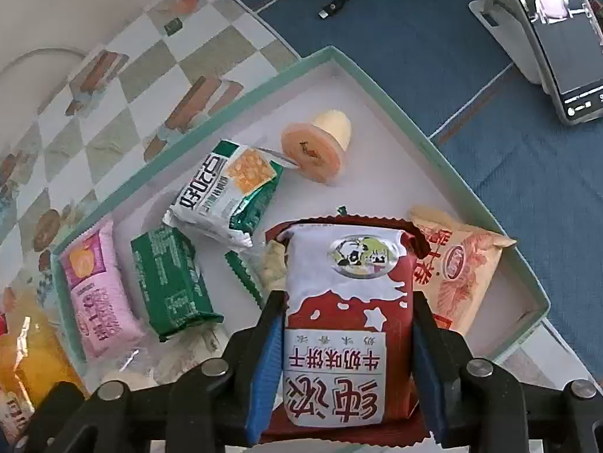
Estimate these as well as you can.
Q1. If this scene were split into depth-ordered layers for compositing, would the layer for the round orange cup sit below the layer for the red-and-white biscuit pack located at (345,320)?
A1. yes

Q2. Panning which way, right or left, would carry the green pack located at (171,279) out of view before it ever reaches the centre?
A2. right

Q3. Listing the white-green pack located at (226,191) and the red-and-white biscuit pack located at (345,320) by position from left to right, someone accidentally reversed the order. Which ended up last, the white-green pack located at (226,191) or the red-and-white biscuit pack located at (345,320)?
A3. the white-green pack

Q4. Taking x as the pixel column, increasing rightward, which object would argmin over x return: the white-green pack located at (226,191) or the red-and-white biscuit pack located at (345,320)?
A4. the white-green pack

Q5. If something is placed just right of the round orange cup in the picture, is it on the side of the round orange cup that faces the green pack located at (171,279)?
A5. no

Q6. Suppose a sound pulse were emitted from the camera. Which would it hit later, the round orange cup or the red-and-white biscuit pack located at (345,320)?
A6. the round orange cup

